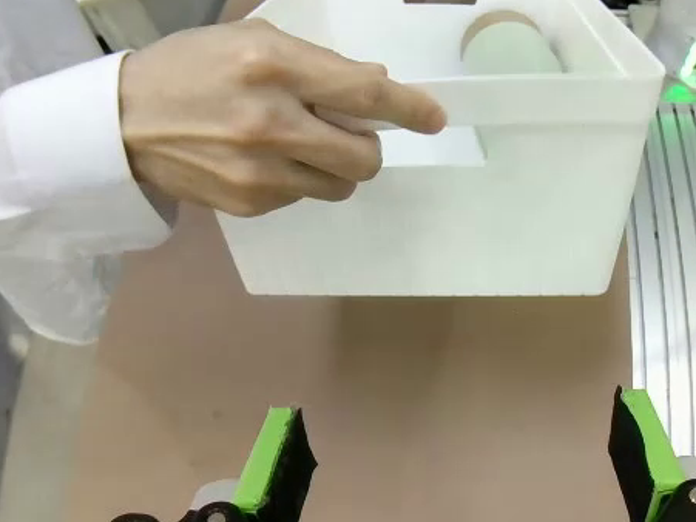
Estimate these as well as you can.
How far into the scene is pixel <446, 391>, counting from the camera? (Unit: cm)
51.4 centimetres
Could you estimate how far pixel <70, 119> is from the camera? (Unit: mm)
218 millimetres
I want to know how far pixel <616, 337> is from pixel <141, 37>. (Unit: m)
2.127 metres
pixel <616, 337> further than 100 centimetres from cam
Nope
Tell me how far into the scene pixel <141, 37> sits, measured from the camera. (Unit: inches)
80.1 inches
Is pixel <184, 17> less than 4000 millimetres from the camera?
Yep
